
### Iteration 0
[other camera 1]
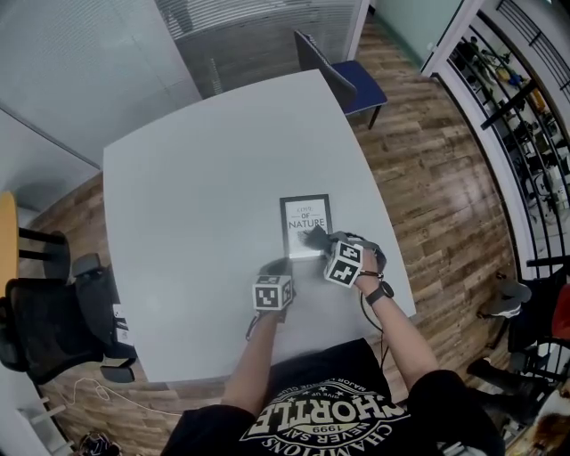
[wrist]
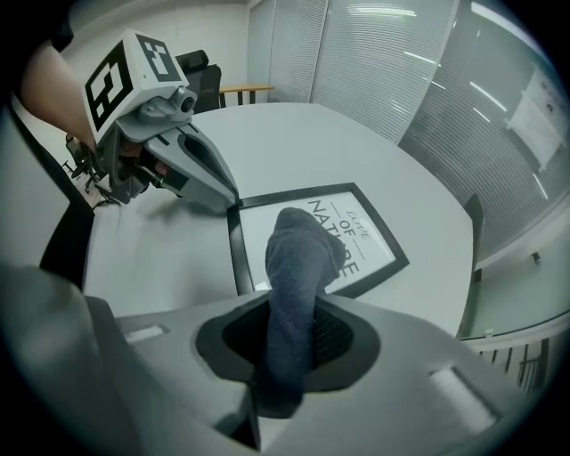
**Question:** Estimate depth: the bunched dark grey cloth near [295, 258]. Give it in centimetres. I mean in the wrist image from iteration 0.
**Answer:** 9.1 cm

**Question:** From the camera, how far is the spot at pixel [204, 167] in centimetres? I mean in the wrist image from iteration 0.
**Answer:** 11.3 cm


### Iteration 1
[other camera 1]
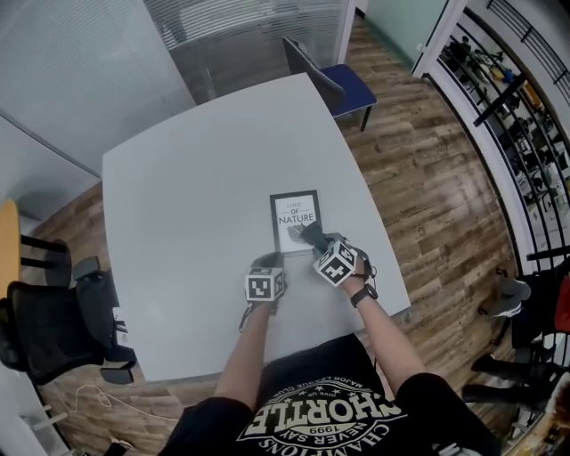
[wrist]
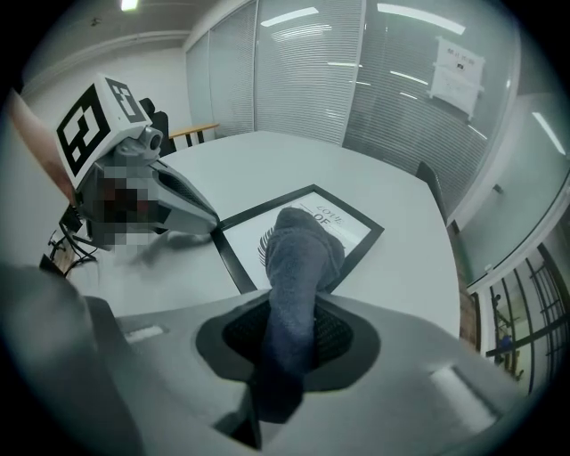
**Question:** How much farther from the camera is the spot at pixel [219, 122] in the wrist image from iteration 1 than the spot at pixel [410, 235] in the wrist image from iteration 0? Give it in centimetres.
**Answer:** 147.0 cm

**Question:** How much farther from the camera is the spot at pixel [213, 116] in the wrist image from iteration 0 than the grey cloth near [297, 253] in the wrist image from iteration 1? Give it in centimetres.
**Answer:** 30.0 cm

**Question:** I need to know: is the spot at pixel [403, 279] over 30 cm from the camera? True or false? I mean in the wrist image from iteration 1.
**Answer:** false

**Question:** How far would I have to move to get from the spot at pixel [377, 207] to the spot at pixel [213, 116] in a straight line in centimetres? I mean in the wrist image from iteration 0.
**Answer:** 60.0 cm

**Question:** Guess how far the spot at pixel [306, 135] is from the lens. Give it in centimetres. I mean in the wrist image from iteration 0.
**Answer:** 32.3 cm

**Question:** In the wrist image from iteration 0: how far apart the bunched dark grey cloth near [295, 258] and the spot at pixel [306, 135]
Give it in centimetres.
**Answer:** 35.6 cm

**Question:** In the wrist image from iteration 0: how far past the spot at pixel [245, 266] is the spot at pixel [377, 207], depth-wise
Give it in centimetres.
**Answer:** 7.2 cm

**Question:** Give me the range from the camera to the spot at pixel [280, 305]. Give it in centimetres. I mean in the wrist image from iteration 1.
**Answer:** 7.6 cm

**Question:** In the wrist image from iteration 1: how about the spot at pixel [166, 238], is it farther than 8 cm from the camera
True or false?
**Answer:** true

